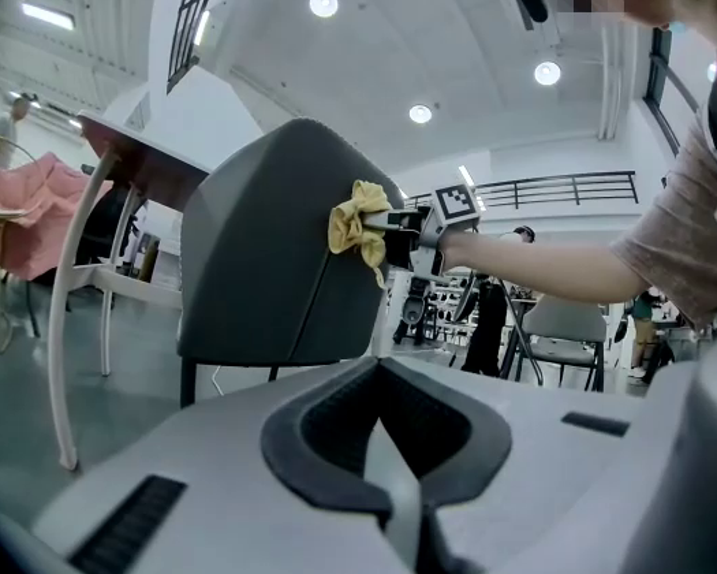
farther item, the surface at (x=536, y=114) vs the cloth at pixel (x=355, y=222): the surface at (x=536, y=114)
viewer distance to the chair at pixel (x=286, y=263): 0.315 m
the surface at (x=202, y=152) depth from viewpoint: 2.438 m
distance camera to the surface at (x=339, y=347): 0.457 m
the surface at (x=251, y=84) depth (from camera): 4.322 m
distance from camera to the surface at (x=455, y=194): 0.260 m
